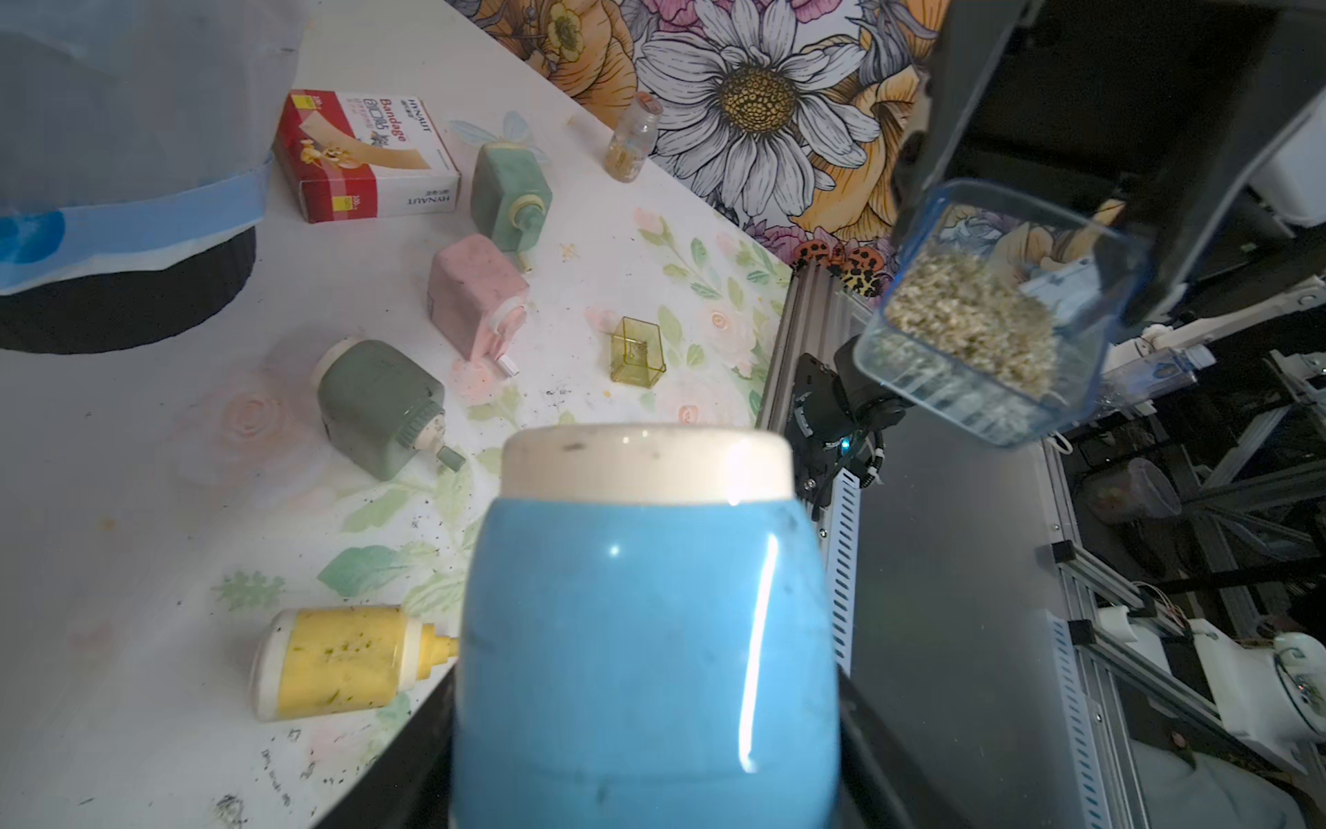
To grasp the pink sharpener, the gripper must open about 8.3 cm.
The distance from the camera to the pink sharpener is 36.7 cm.
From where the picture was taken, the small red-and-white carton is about 41.8 cm away.
